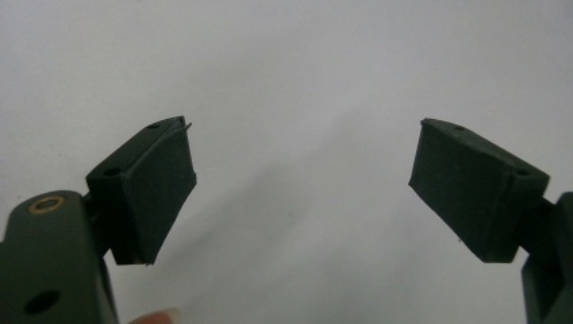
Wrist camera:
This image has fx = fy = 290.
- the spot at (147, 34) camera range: 161 mm
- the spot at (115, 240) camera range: 72 mm
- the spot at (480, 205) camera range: 77 mm
